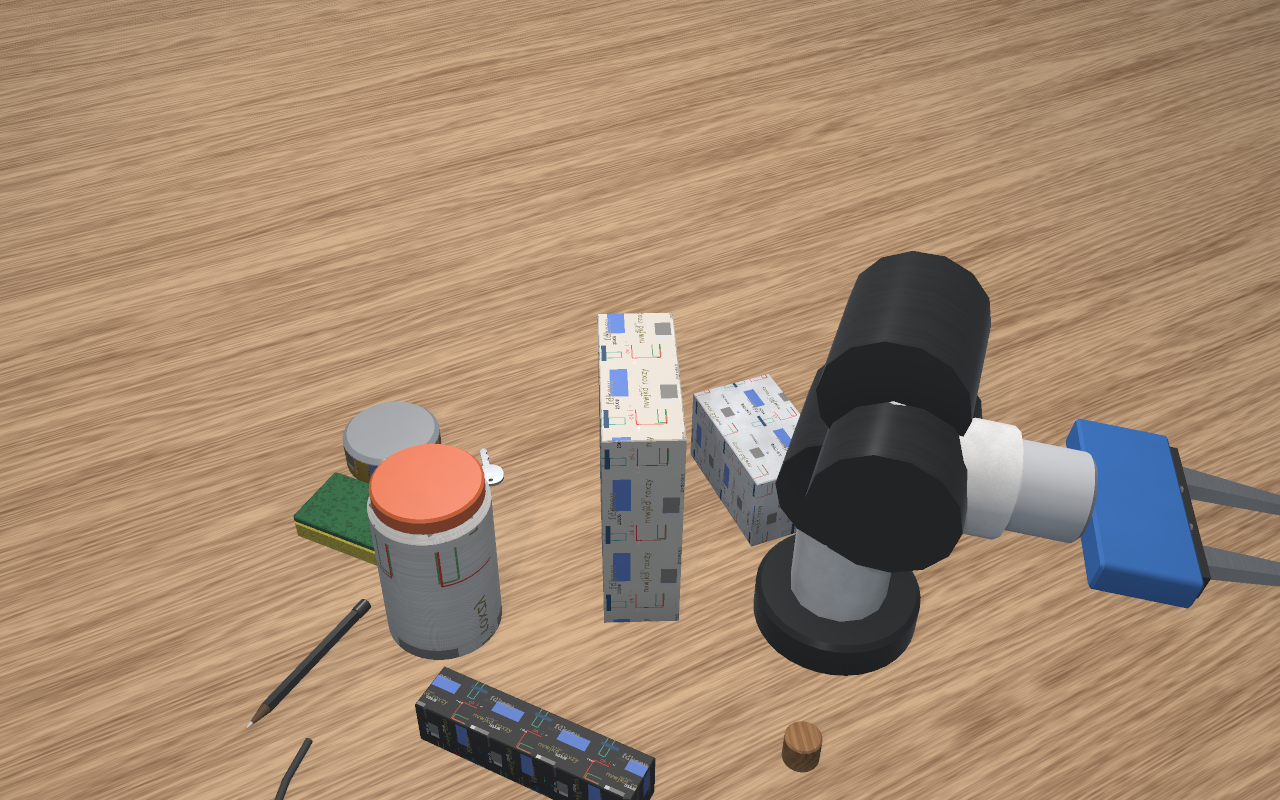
Compared to pixel (982, 464), how much farther from the lens is the key at (491, 470)? 34.2 cm
Guess how far the pencil at (311, 660) is from the lens. 93.9 cm
camera to the cylinder at (802, 746) distance pls 86.6 cm
Where along the depth axis is the box at (745, 451), counting from the camera? 102.8 cm
